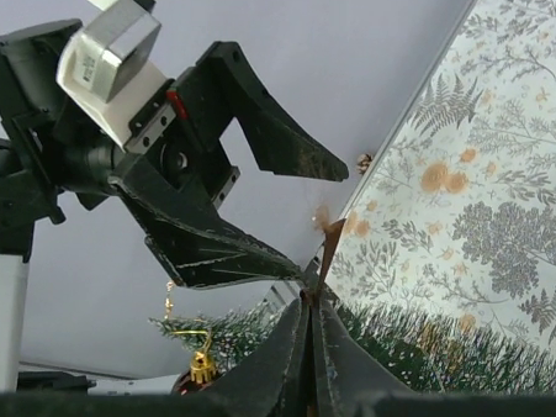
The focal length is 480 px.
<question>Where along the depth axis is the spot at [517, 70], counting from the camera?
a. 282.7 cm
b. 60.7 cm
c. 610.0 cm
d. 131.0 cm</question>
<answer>b</answer>
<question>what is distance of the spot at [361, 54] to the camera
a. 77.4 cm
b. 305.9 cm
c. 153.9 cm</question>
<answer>a</answer>
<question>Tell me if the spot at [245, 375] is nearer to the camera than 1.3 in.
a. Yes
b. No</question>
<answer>b</answer>
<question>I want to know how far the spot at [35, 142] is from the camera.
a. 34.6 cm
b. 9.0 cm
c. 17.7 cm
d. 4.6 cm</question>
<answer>a</answer>
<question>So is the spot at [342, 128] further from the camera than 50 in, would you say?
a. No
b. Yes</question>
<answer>a</answer>
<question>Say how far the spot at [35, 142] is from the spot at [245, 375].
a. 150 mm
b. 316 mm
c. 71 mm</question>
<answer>b</answer>
